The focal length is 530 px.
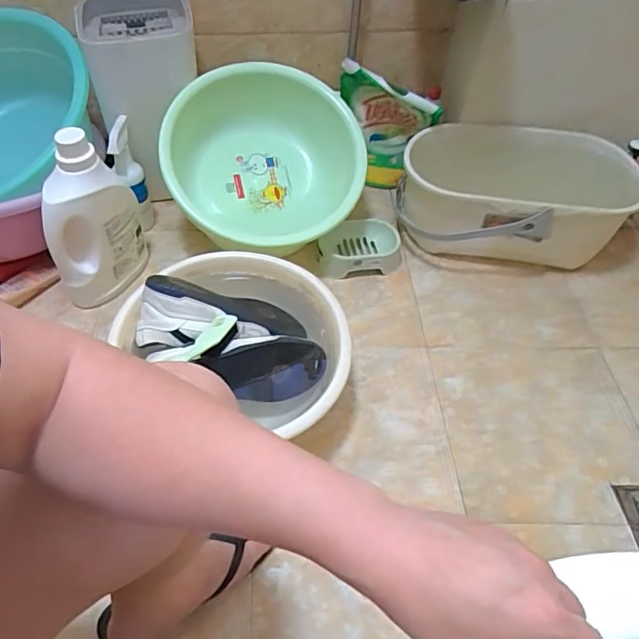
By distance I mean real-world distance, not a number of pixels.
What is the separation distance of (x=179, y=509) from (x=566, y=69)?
1.037m

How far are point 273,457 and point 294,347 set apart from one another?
483 mm

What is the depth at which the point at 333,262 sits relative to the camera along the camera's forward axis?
3.281 ft

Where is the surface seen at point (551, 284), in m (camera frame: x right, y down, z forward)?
(0.419, -0.070, 1.021)

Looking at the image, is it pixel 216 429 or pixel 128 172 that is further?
pixel 128 172

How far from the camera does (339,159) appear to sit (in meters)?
1.018

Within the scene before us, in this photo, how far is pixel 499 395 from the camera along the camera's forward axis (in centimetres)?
88.3

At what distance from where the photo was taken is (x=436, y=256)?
3.444 feet

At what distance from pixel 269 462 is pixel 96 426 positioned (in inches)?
3.68

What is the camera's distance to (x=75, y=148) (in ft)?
2.451

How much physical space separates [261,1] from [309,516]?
1068 millimetres

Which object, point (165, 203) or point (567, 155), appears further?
point (165, 203)

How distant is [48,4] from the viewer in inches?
36.11

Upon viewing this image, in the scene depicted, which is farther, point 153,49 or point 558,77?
point 558,77

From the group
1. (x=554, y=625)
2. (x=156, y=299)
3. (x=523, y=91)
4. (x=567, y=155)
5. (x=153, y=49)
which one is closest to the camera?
(x=554, y=625)

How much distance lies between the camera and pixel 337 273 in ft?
3.330

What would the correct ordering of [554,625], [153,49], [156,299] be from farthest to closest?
[153,49] → [156,299] → [554,625]

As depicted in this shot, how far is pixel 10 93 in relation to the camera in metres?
0.940

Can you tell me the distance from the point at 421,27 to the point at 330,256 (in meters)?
0.496

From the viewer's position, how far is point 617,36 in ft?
3.020

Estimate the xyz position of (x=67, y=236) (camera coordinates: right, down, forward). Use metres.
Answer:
(-0.417, -0.138, 0.819)

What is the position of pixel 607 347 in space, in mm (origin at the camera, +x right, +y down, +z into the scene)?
(473, 42, 942)

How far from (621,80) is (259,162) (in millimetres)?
670
